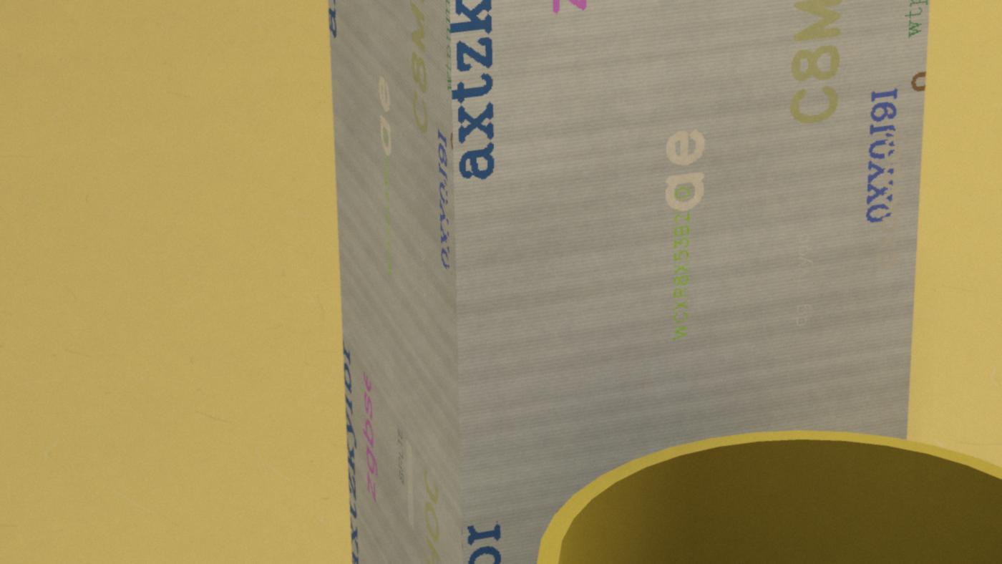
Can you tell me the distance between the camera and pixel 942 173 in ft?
2.589

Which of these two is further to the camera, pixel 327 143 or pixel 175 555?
pixel 327 143

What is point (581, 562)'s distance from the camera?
39.3 centimetres

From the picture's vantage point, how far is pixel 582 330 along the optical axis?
417mm

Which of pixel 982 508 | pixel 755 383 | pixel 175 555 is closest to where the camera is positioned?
pixel 982 508

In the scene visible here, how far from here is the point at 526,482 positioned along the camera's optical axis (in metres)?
0.424

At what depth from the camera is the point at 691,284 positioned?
0.419 m

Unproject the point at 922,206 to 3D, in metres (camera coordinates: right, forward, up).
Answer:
(0.121, 0.766, 0.022)

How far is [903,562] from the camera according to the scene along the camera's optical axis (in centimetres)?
41.3

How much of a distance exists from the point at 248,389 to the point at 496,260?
26.6cm

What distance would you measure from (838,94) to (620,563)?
0.080 m

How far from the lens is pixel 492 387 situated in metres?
0.416

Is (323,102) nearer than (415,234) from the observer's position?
No

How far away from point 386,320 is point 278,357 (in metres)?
0.231

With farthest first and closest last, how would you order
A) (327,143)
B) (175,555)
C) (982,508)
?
(327,143) > (175,555) > (982,508)

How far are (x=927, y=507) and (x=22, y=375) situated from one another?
0.324 meters

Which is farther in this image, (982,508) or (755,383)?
(755,383)

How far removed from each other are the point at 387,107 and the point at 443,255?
0.033m

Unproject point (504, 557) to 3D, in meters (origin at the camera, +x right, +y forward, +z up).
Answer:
(0.001, 0.428, -0.044)

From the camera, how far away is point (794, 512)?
1.359 ft

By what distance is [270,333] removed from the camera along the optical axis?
2.277 feet

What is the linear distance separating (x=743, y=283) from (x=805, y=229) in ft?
0.043

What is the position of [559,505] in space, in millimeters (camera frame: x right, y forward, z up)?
(9, 428, -36)
